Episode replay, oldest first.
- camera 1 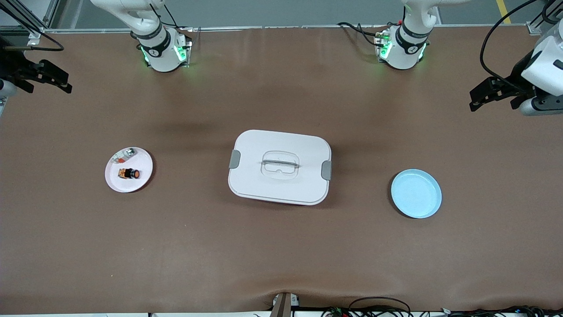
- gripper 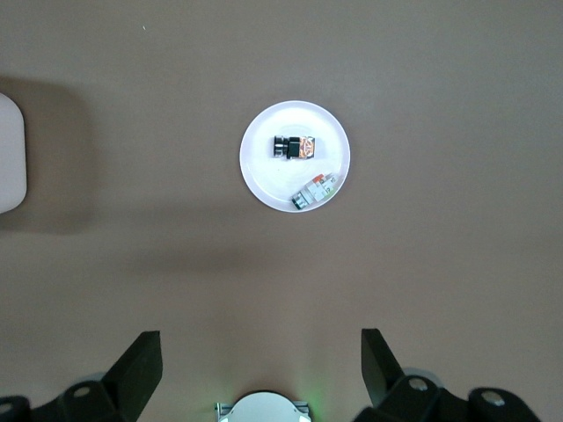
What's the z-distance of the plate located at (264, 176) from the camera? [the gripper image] Approximately 58.6 cm.
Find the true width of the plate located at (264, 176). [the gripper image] Probably around 18.4 cm.
